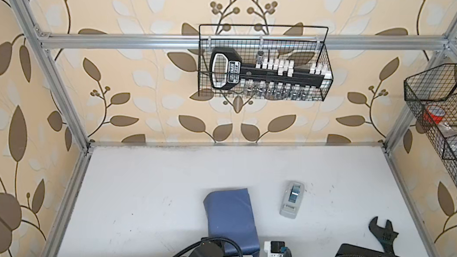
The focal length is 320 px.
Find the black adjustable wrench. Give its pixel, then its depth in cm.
(385, 236), 96.7 cm
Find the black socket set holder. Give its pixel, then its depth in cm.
(228, 71), 85.8 cm
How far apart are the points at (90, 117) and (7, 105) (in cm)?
35.2
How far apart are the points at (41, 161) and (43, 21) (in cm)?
41.1
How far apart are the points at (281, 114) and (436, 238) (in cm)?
64.1
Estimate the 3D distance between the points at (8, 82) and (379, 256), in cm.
95.7
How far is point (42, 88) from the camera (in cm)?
101.5
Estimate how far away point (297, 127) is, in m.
1.204
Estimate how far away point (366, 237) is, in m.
0.978
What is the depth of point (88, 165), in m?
1.179
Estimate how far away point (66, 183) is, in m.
1.173
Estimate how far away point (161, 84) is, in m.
1.056
